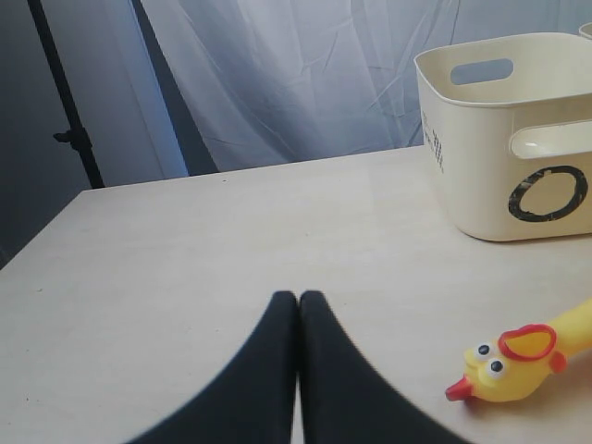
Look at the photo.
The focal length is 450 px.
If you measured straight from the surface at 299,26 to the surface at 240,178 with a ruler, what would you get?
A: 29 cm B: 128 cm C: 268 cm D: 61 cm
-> A
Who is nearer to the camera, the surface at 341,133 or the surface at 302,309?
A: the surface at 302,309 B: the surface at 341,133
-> A
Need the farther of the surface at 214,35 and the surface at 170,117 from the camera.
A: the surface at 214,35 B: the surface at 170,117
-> B
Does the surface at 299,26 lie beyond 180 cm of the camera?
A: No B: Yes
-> A
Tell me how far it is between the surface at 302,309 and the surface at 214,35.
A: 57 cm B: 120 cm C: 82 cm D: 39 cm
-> C
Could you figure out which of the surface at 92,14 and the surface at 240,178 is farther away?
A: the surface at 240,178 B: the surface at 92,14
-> B
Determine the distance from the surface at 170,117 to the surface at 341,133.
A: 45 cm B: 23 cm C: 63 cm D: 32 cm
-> A
